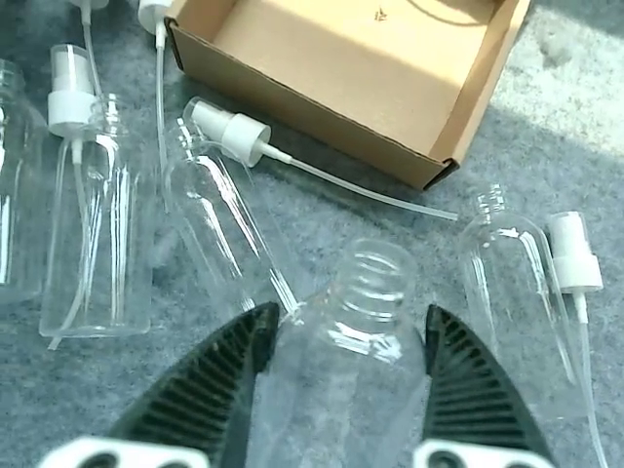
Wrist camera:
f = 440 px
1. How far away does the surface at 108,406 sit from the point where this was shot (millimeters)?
200 millimeters
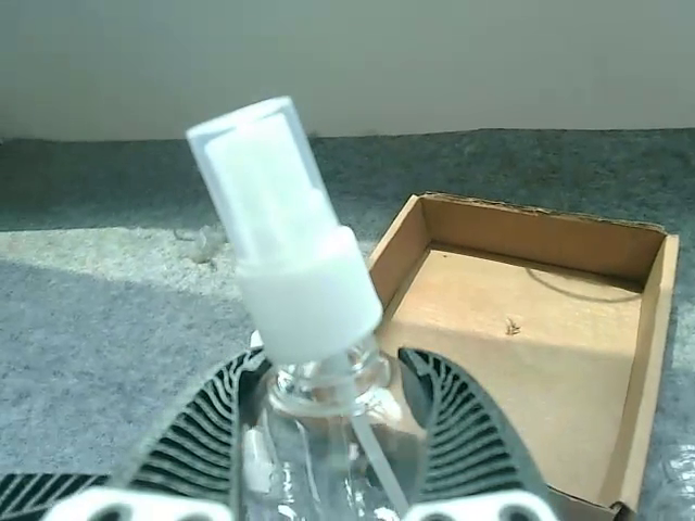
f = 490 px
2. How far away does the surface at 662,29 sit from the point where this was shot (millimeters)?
342 millimeters
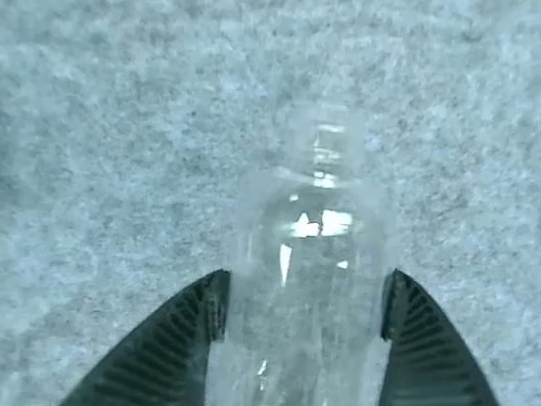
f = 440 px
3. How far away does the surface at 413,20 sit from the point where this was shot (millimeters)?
127 millimeters
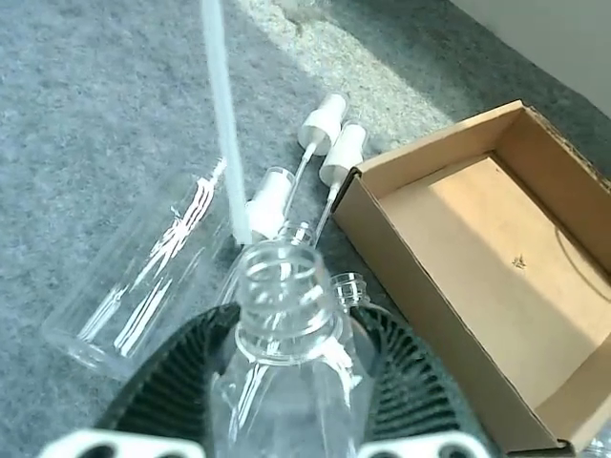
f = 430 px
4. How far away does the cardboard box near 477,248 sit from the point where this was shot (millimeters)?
264 millimeters
